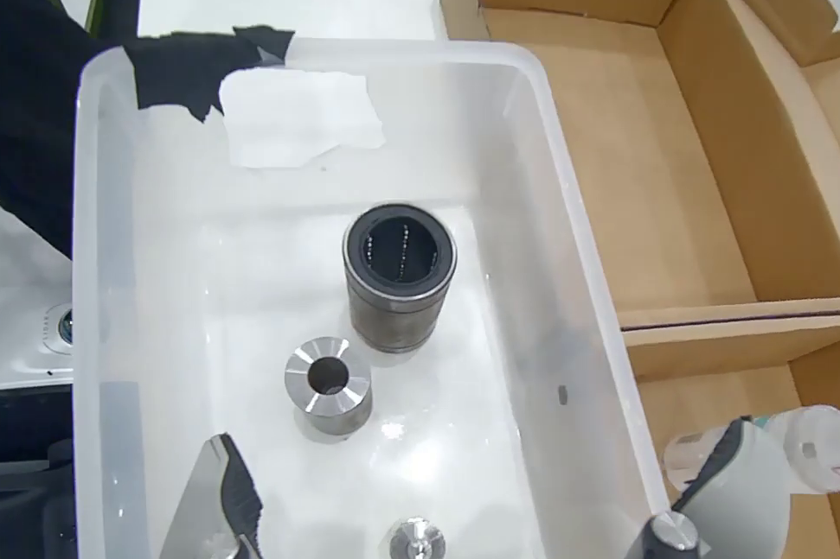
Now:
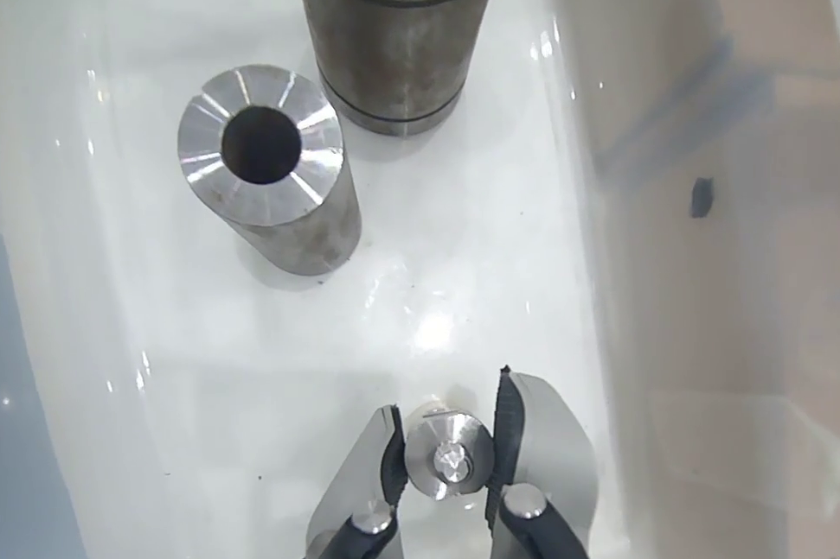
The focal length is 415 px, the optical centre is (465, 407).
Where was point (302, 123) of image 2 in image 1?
[349, 365]
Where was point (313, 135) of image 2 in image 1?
[355, 370]
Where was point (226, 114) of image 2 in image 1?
[310, 360]
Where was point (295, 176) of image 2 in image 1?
[345, 390]
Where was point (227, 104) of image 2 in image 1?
[311, 356]
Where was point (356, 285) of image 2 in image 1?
[367, 440]
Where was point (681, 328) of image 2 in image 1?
[564, 464]
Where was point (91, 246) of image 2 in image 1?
[202, 416]
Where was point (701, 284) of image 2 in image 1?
[569, 439]
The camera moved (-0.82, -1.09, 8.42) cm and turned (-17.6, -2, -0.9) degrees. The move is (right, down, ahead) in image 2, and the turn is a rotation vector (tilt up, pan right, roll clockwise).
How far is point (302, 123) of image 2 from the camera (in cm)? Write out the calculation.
Same point in image 1: (349, 365)
Lens distortion: too large to triangulate
Depth by eye ≈ 9.4 cm
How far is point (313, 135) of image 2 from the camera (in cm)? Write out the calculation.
Same point in image 1: (355, 370)
Lens distortion: too large to triangulate
Depth by eye ≈ 9.4 cm
